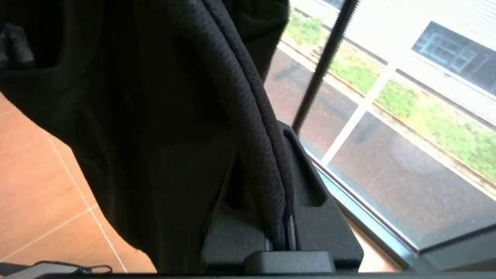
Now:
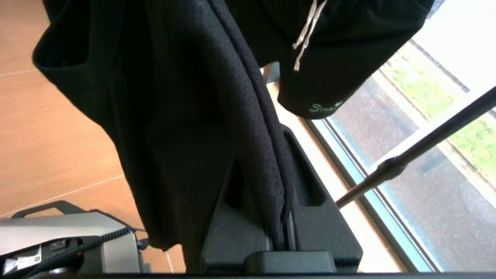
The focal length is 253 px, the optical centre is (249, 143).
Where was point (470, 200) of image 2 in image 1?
[397, 154]
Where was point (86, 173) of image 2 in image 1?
[30, 229]
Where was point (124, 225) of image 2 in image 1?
[79, 268]
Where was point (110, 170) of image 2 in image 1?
[58, 218]
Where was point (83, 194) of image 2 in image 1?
[28, 251]
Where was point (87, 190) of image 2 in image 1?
[34, 246]
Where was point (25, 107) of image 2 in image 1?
out of view
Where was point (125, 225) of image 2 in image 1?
[80, 267]
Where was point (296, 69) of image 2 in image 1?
hidden
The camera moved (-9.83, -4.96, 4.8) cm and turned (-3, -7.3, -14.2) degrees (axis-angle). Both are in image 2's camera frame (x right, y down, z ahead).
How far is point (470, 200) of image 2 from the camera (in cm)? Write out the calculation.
Same point in image 1: (397, 154)
Lens distortion: small
Without the rotation = (397, 154) rotated by (3, 7.3, 14.2) degrees = (436, 184)
Shift in x = 436 - 470 = -34 px
Pixels from centre = 436 - 249 = 187 px
Depth = (focal length * move right - pixels from centre * move ahead) / shift = (253 * (-9.83) - 187 * 4.8) / (-34) = (-2486.99 - 897.6) / (-34) = -3384.59 / (-34) = 99.5 cm
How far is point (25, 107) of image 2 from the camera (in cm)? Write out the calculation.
Same point in image 1: out of view, so can't triangulate
Depth: about 116.8 cm
